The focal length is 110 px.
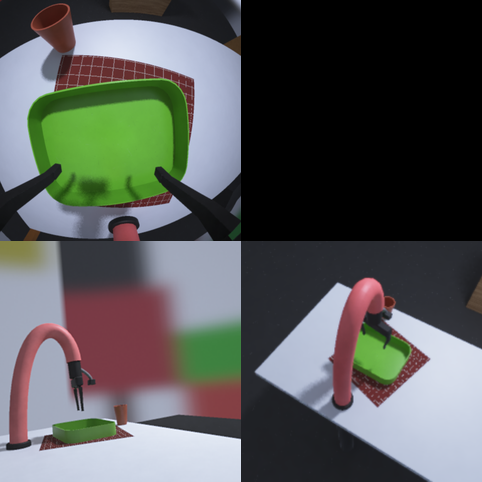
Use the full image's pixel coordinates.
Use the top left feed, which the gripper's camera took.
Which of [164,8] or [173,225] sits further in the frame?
[173,225]

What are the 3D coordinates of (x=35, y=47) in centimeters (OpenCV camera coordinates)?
(-20.5, -18.6, 17.5)

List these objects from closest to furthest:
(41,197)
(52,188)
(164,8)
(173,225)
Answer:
1. (52,188)
2. (41,197)
3. (164,8)
4. (173,225)

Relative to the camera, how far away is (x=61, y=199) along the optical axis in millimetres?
165

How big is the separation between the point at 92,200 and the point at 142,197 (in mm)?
100

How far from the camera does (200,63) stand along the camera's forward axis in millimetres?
235

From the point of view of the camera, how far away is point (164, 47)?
0.715ft

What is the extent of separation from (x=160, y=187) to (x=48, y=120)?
0.27 metres

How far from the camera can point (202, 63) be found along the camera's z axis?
0.24 meters

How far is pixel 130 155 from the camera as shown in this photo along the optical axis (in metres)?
0.21

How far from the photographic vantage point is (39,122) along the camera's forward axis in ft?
0.58

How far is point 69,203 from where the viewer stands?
16.4cm

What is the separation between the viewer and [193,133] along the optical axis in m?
0.24

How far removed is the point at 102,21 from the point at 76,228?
59.1 centimetres

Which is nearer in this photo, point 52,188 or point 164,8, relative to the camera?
point 52,188

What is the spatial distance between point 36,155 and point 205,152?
40.7 centimetres

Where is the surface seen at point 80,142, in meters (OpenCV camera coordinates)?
(-0.076, 0.042, 0.200)
